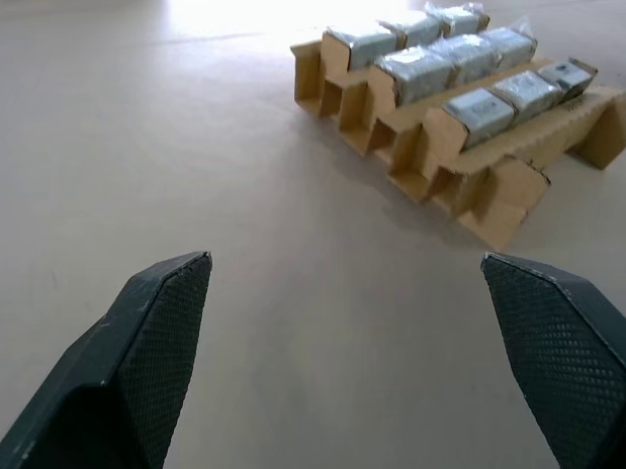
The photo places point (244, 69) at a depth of 268 mm.
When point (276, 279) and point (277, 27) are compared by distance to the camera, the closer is point (276, 279).
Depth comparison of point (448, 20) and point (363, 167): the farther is point (448, 20).
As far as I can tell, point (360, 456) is 112 mm from the camera.
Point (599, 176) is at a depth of 251 mm.
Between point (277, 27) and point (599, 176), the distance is 256 mm.
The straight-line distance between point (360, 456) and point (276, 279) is 68 mm.
